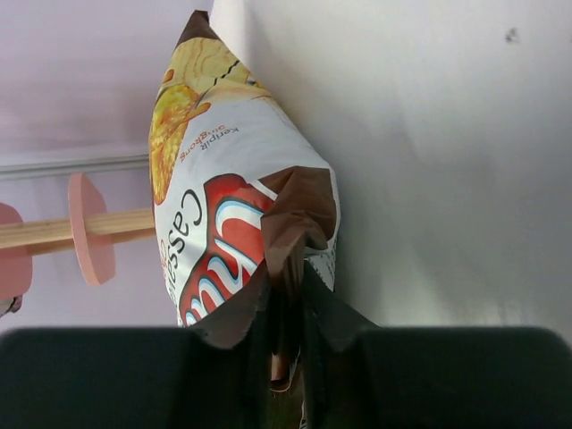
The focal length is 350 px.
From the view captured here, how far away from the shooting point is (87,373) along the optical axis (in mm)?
31

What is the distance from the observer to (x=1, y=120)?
1.894 ft

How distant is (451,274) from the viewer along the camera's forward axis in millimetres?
129

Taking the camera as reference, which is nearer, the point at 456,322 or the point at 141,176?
the point at 456,322

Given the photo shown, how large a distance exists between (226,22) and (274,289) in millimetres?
317

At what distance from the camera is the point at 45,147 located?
74.0cm

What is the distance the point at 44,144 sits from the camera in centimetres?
72.1

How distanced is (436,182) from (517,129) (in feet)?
0.11

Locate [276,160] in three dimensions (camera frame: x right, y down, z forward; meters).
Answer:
(-0.006, -0.027, 0.162)

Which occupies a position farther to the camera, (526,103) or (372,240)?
(372,240)

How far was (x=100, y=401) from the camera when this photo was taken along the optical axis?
0.097 ft

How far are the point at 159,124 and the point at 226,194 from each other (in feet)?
0.29

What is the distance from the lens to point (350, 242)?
0.19m

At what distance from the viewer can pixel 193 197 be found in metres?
0.18

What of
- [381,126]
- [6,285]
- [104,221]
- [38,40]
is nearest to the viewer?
[381,126]

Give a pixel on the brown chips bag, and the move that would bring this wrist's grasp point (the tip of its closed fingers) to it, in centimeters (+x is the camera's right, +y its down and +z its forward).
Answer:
(241,206), offset (-1.9, -2.4, 0.6)

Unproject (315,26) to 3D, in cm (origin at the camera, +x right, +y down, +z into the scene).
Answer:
(1.4, -10.5, 19.0)

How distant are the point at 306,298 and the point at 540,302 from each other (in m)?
0.07
